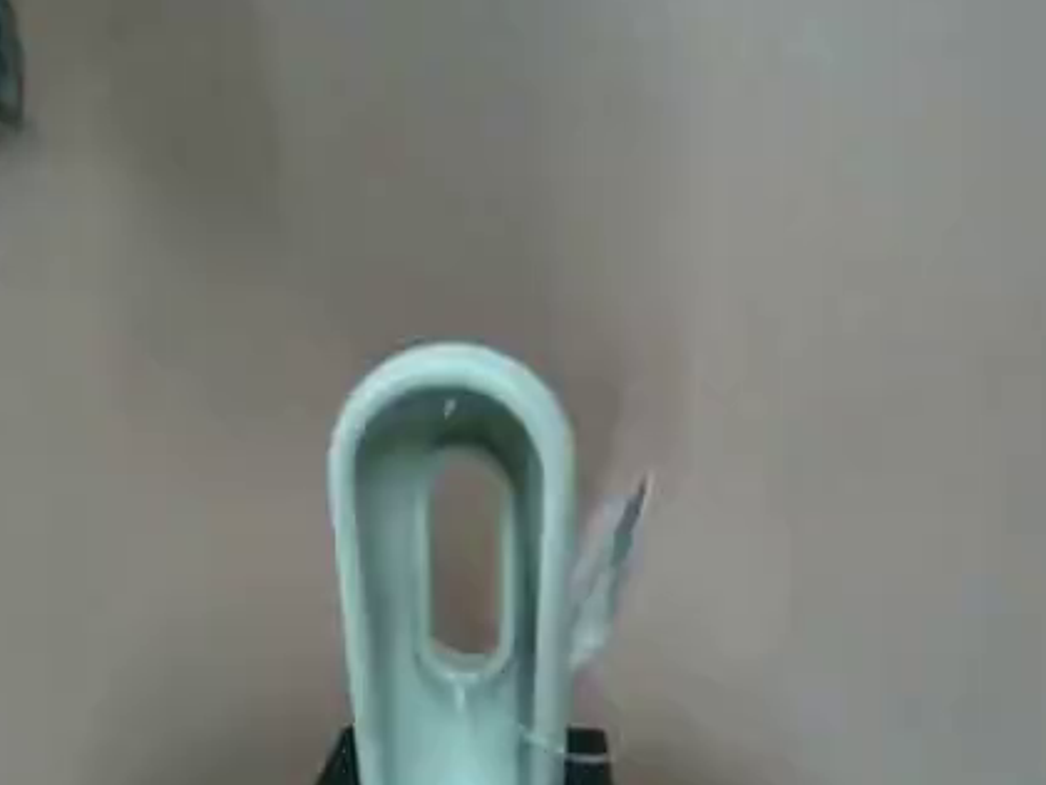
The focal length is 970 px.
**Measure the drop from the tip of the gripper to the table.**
I'd estimate 9.7 centimetres.

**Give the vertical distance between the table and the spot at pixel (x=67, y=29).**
It's 0.0 centimetres up.

